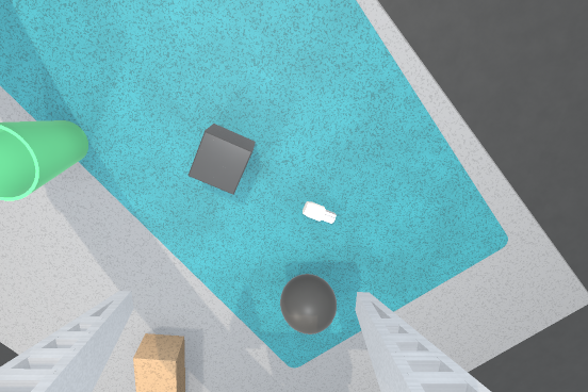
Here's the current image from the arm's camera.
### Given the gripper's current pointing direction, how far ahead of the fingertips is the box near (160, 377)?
around 20.1 centimetres

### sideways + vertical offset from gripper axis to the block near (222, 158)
left: 3.5 centimetres, then up: 1.9 centimetres

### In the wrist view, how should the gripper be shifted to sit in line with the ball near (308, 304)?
right: 5.4 centimetres, then down: 14.2 centimetres

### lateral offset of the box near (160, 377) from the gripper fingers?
left: 13.0 centimetres

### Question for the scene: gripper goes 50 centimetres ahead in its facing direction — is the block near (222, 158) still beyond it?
no

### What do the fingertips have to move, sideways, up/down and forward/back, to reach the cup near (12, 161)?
left: 24.0 centimetres, then up: 1.5 centimetres, then forward: 18.5 centimetres

